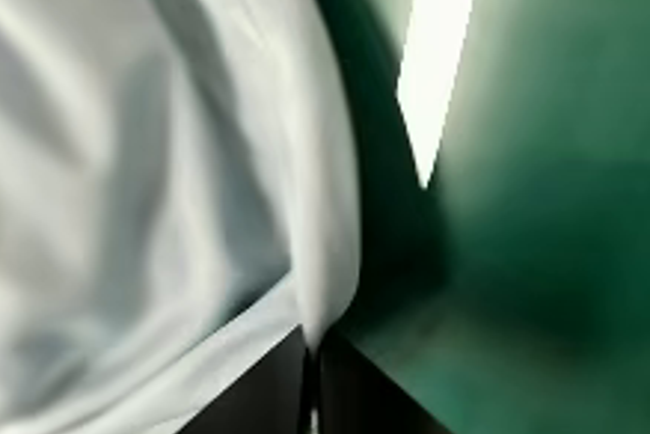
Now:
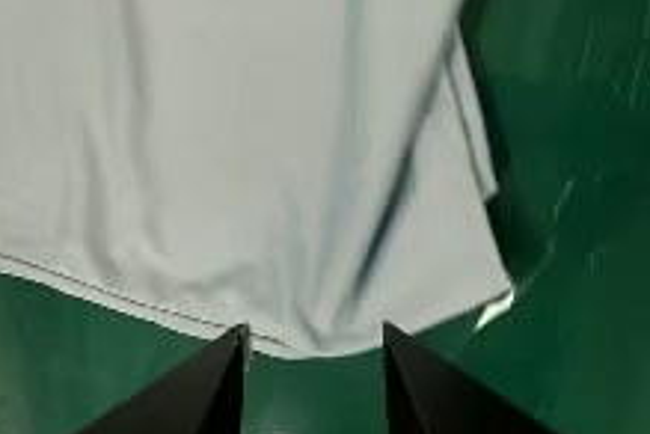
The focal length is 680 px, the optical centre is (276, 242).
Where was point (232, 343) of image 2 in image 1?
on the gripper
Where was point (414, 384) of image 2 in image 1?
on the gripper
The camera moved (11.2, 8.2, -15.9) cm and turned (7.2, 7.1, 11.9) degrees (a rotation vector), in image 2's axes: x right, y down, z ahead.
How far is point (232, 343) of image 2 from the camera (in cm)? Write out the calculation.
Same point in image 1: it moves with the camera, so can't triangulate
Depth by eye ≈ 15.2 cm
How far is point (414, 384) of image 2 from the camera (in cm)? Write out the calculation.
Same point in image 1: it moves with the camera, so can't triangulate
Depth by eye ≈ 14.5 cm
